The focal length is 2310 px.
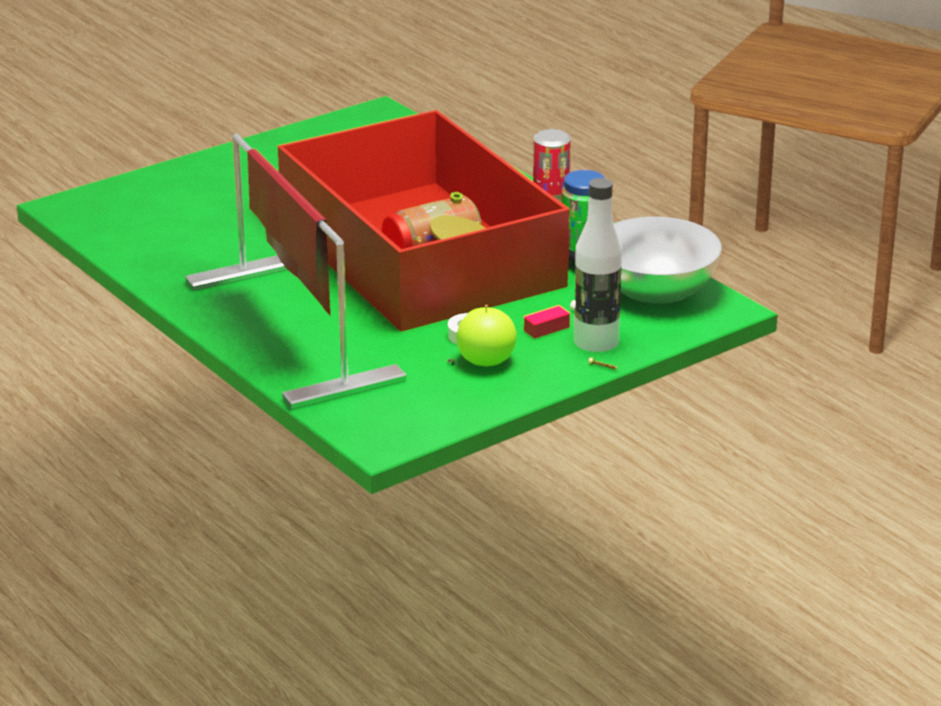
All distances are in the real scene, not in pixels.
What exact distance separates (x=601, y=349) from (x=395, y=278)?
0.288 meters

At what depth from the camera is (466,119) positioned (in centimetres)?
534.6

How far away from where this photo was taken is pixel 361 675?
354.5cm

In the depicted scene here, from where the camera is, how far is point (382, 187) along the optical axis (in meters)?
3.434

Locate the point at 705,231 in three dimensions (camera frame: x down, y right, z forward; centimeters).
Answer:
(-16.8, 32.4, 319.3)

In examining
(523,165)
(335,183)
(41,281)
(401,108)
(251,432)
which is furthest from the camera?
(523,165)

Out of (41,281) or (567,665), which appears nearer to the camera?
(567,665)

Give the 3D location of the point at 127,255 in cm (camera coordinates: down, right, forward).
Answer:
(-13.9, -48.7, 328.4)

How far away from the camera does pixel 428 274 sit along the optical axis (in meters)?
3.069

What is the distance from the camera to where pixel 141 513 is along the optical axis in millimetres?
3932

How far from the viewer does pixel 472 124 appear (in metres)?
5.319

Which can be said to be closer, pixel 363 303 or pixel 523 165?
pixel 363 303

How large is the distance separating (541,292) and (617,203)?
5.940 feet

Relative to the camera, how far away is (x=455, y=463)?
13.338ft

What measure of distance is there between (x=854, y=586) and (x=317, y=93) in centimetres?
222.6

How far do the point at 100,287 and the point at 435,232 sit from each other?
5.333ft

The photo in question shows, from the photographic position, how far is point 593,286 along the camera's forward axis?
9.826ft
